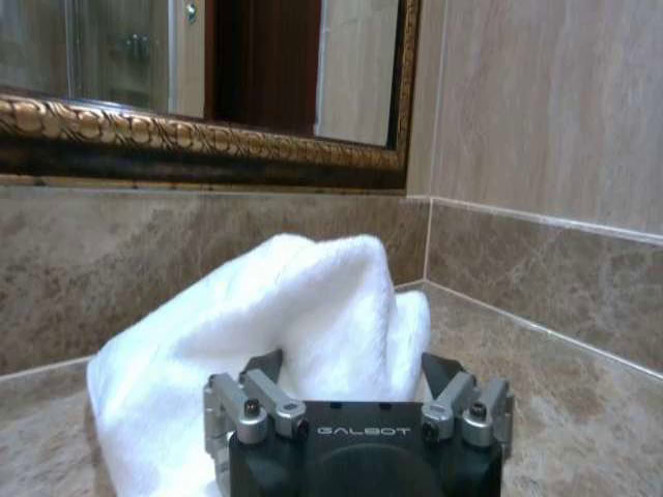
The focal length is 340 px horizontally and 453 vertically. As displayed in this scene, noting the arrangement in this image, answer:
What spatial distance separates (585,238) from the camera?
0.393 meters

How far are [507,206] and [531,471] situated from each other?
327mm

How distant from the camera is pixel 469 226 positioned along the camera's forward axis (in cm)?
50.3

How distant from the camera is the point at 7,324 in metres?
0.266

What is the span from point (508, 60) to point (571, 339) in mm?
292

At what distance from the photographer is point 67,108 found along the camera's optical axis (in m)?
0.263

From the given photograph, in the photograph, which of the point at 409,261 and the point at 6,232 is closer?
the point at 6,232

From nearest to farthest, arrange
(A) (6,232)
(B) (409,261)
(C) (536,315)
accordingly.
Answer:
(A) (6,232) → (C) (536,315) → (B) (409,261)

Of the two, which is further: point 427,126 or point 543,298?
point 427,126

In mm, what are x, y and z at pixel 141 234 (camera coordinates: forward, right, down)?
(307, -180, -11)

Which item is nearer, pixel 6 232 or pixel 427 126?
pixel 6 232

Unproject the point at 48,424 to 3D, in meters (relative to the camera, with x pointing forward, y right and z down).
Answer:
(0.232, -0.201, 0.091)

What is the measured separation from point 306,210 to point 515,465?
279 millimetres

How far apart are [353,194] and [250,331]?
28.8cm

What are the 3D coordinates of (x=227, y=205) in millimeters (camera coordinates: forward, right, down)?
(345, -112, -34)

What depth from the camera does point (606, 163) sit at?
1.281ft

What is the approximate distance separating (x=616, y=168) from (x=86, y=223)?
0.544 metres

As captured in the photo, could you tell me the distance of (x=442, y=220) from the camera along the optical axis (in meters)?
0.538

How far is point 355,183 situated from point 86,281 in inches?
11.91

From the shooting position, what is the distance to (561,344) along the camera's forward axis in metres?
0.386

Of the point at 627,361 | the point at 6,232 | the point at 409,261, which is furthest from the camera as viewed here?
the point at 409,261

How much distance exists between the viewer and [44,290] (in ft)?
0.896

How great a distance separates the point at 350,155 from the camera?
42.7 cm
